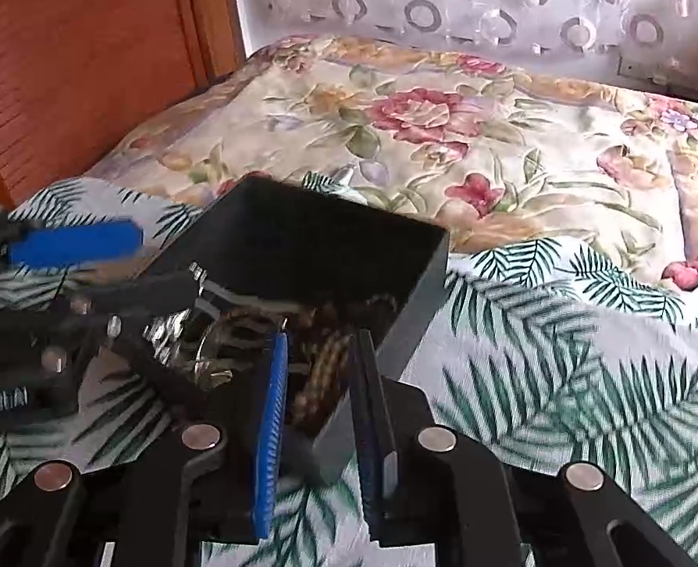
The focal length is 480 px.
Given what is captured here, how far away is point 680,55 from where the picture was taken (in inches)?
55.08

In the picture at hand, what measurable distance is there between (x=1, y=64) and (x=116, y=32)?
327 millimetres

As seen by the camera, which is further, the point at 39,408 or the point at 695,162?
the point at 695,162

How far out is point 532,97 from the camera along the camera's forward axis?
1.047 meters

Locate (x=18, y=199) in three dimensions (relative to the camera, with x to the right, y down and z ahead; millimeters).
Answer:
(-682, -156, 813)

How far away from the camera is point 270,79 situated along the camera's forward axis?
43.56 inches

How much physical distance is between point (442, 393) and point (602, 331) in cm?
10.1

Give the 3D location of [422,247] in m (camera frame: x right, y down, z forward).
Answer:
(0.036, -0.018, 0.236)

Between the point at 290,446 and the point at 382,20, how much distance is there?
2.046m

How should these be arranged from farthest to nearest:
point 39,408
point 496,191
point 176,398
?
point 496,191
point 176,398
point 39,408

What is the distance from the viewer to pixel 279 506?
0.652ft

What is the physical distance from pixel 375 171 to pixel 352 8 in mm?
1399

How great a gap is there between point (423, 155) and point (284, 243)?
66.1 cm

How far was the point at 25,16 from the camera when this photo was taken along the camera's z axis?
2.239 ft

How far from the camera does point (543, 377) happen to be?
233 millimetres

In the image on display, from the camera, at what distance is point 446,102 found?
104.6cm

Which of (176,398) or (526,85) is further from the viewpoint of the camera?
(526,85)

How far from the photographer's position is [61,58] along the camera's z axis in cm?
80.7

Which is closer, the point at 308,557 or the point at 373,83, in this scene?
the point at 308,557

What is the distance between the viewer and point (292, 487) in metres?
0.205

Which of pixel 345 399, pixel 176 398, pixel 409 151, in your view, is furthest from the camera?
pixel 409 151

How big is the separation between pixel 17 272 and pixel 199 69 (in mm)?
1100

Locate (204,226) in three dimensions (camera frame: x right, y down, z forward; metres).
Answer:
(-0.080, -0.031, 0.257)
